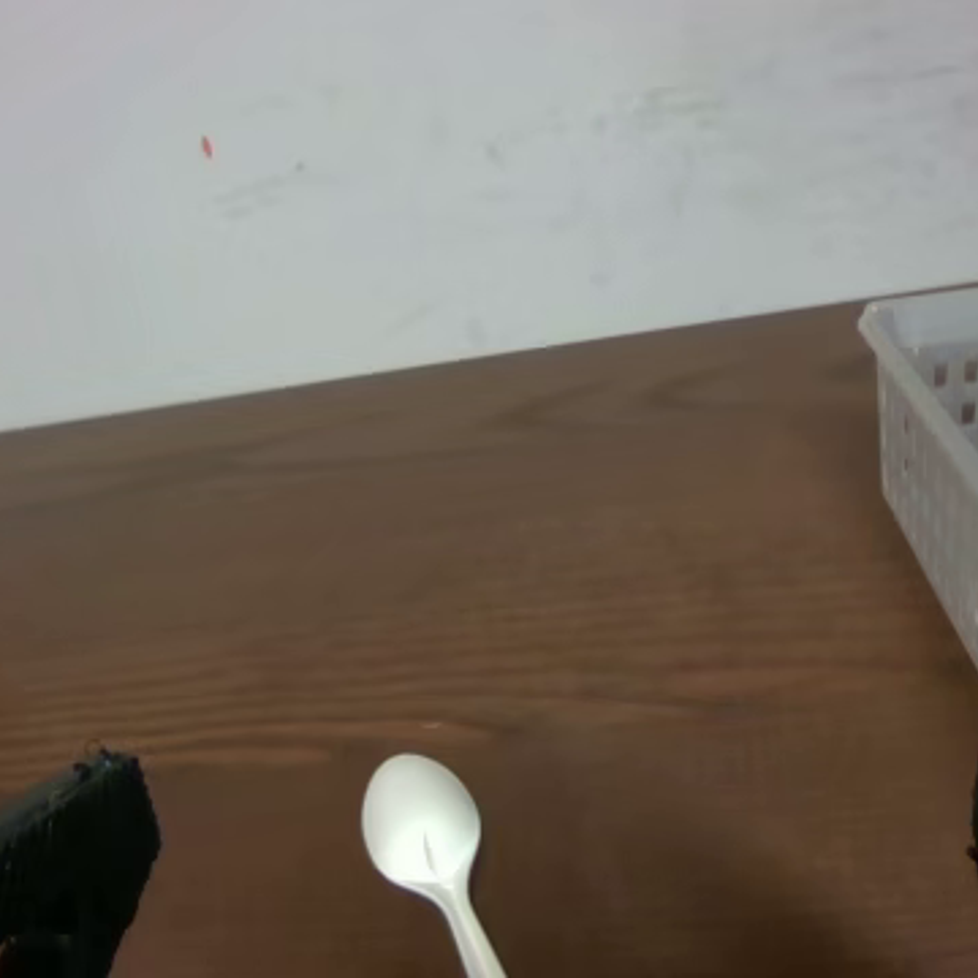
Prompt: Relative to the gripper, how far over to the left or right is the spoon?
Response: 43 mm left

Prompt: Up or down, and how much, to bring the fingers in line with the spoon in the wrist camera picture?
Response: 156 mm down

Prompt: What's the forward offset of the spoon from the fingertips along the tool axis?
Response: 146 mm

